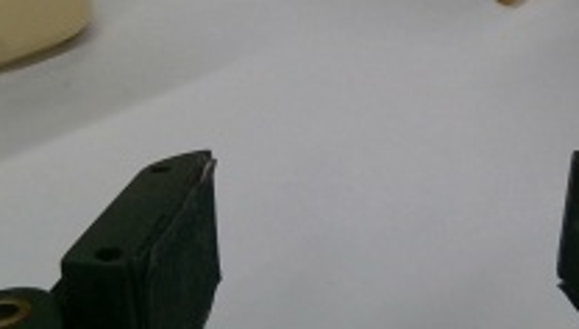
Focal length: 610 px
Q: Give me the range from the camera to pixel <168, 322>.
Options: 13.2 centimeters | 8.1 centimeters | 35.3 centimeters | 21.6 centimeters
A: 8.1 centimeters
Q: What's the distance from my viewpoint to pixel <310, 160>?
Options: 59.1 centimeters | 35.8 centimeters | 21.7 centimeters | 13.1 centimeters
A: 21.7 centimeters
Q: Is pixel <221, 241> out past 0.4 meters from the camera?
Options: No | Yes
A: No
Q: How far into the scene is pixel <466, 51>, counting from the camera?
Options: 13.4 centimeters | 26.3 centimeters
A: 26.3 centimeters
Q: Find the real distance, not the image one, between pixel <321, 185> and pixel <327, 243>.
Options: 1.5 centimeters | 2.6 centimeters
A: 2.6 centimeters
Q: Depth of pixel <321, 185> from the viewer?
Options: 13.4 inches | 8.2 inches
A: 8.2 inches
